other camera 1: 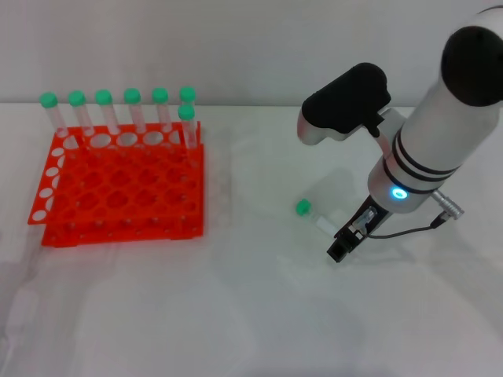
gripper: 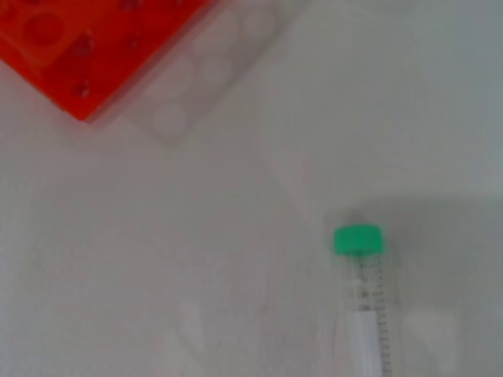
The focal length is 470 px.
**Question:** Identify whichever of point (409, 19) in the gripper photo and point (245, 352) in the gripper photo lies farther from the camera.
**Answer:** It would be point (409, 19) in the gripper photo.

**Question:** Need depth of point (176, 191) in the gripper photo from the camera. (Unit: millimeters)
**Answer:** Looks like 250 millimetres.

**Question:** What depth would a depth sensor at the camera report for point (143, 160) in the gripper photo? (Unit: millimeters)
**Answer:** 253 millimetres or so.

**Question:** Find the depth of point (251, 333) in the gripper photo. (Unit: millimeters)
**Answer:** 233 millimetres, roughly.

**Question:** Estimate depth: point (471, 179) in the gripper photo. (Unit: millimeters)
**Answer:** It's about 261 millimetres away.

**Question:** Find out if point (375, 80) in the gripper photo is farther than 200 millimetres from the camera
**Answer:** Yes.

